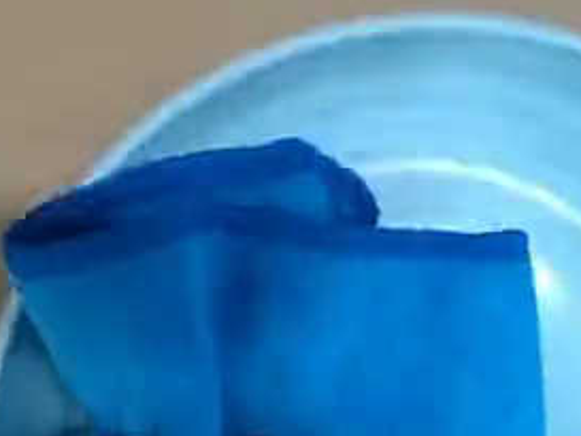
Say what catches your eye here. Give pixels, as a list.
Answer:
- blue cloth (316, 369)

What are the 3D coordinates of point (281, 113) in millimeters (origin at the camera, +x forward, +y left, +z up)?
(186, 2, 23)

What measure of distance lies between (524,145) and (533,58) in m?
0.022

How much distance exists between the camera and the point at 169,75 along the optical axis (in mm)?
200

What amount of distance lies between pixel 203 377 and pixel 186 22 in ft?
0.334

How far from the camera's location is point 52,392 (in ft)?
0.587

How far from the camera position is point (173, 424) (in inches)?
5.10

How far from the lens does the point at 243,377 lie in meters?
0.135

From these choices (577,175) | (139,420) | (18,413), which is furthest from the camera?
(577,175)

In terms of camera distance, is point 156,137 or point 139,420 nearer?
point 139,420

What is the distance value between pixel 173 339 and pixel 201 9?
98 millimetres

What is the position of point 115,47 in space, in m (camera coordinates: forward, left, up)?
(0.200, 0.043, 0.042)

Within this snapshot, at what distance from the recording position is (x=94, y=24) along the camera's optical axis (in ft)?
0.655

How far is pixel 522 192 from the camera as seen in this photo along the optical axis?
0.653ft

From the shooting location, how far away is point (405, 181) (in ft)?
0.646

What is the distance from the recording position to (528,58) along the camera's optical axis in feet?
0.598

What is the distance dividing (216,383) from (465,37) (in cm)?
9.4

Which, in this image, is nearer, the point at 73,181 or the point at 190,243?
the point at 190,243
